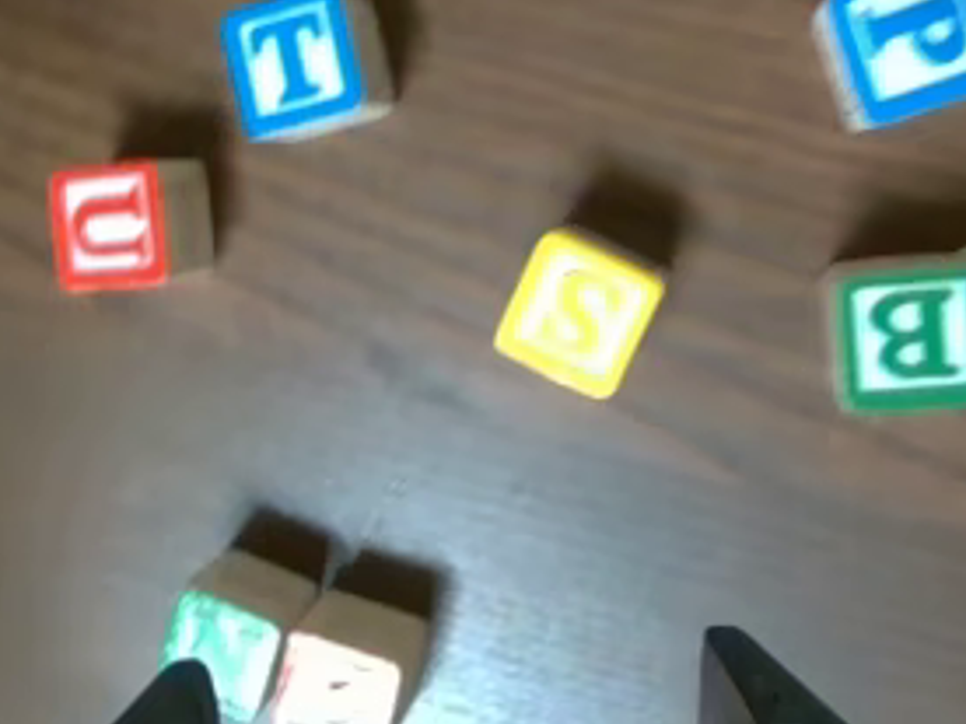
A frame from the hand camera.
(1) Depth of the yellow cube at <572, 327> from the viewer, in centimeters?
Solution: ~26.0 centimeters
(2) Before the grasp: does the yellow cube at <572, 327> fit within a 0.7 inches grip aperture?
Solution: no
